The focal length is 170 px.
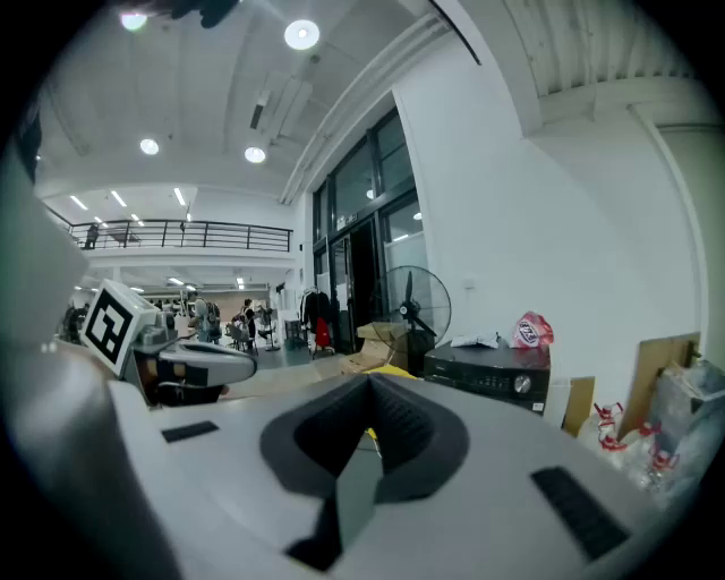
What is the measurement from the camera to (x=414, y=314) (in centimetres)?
147.3

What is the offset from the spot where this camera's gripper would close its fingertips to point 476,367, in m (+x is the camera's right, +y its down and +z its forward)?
(0.474, 0.287, 0.522)

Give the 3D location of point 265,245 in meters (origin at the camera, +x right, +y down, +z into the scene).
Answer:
(-3.168, -1.353, 4.749)

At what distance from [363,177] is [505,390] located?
12.575 ft

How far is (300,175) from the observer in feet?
14.154

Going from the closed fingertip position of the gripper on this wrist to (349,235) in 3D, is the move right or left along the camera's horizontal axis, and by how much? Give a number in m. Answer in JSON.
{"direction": "left", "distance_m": 0.358}

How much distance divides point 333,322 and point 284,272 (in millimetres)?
3039

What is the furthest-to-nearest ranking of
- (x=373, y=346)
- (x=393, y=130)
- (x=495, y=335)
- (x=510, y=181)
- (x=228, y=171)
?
(x=228, y=171)
(x=393, y=130)
(x=373, y=346)
(x=510, y=181)
(x=495, y=335)

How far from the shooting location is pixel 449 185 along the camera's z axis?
56.85 inches

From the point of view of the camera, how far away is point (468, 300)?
1.373 meters

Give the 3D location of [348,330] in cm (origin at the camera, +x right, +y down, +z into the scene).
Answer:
(-39.5, 83.1, 336.1)

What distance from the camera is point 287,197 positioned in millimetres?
5059

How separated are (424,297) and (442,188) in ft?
3.680

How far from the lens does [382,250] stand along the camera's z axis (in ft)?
8.524

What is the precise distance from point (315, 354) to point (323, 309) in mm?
1052

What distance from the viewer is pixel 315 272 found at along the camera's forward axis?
15.230 ft

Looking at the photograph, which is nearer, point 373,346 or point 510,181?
point 510,181

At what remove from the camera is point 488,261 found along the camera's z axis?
1230 millimetres

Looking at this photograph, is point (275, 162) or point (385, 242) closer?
point (385, 242)

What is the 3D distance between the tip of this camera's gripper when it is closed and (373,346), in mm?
2054

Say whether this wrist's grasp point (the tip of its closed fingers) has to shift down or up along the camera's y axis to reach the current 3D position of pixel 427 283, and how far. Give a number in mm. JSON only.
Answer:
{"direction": "up", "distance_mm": 97}

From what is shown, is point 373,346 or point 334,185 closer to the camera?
point 373,346

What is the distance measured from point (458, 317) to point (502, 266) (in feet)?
1.916

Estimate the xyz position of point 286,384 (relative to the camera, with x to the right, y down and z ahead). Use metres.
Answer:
(-1.190, 1.391, 2.156)

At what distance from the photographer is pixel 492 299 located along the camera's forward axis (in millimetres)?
1212

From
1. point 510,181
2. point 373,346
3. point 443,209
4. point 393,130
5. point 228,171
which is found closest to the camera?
point 510,181

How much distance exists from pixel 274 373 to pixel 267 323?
2801 mm
